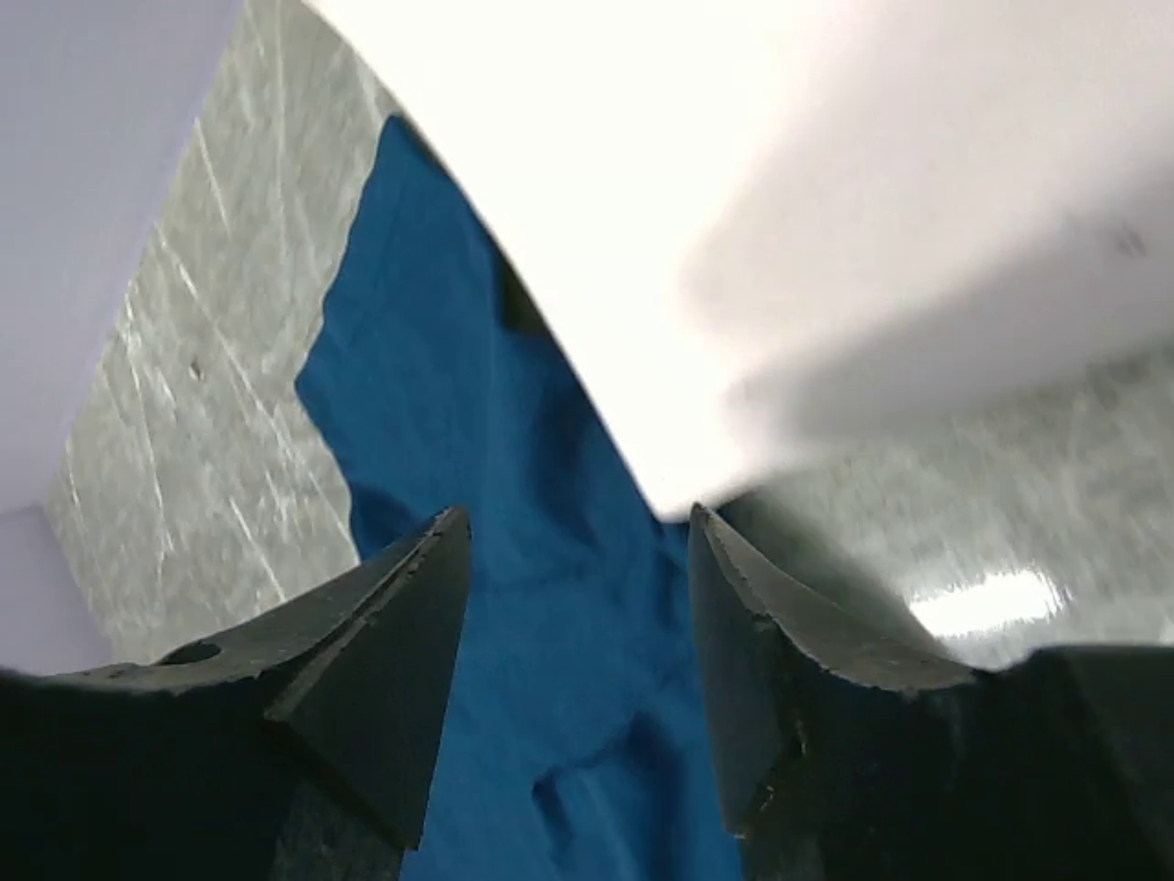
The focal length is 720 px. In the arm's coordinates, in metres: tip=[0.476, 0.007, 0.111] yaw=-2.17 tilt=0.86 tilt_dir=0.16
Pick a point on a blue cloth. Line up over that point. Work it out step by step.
Blue cloth: at (573, 766)
Spot straight below the gripper: (734, 451)
Gap right in the picture ≈ -0.083 m
Gap up in the picture ≈ -0.168 m
Picture right, in the arm's axes = (cos(yaw), sin(yaw)) = (cos(-2.17), sin(-2.17)) = (-0.564, -0.826)
Picture up, in the arm's axes = (-sin(yaw), cos(yaw)) = (0.826, -0.564)
Move = gap right × picture right + gap up × picture up = -0.083 × (-0.564, -0.826) + (-0.168) × (0.826, -0.564) = (-0.092, 0.163) m
New position = tip + move = (0.476, 0.007) + (-0.092, 0.163) = (0.384, 0.170) m
Distance to move = √((-0.092)² + 0.163²) = 0.187 m
Lined up before moving (within 0.02 m)? 0.187 ≥ 0.02, so no
